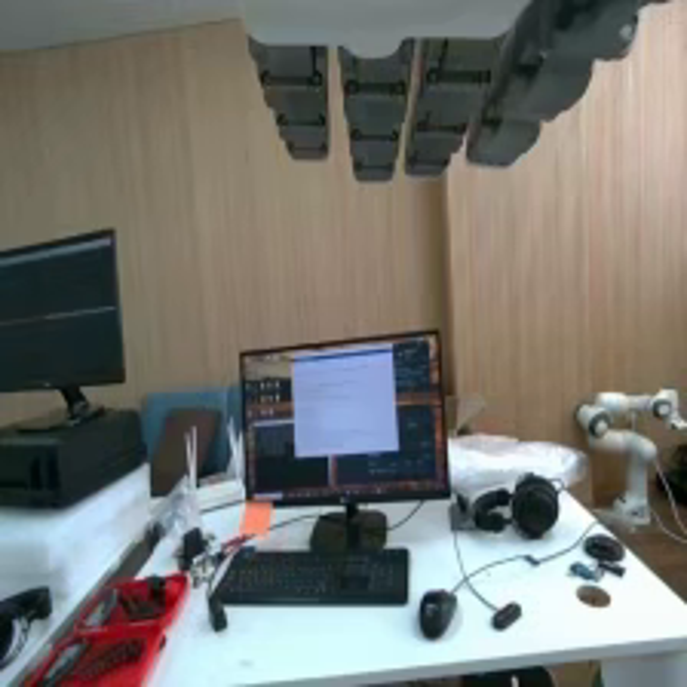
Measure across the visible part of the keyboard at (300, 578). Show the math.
True span ≈ 41.9 cm
Endpoints: (225, 578), (406, 578)
Apparent span = 406 − 225 = 181 px
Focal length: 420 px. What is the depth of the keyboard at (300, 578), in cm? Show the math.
Distance from the camera = focal length × true span ÷ apparent span = 420 × 41.9 ÷ 181 = 97.2 cm
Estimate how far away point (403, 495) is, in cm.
106.1
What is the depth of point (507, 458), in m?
1.135
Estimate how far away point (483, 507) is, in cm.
107.8
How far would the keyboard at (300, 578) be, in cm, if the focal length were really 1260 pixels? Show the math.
Distance from the camera = focal length × true span ÷ apparent span = 1260 × 41.9 ÷ 181 = 291.7 cm
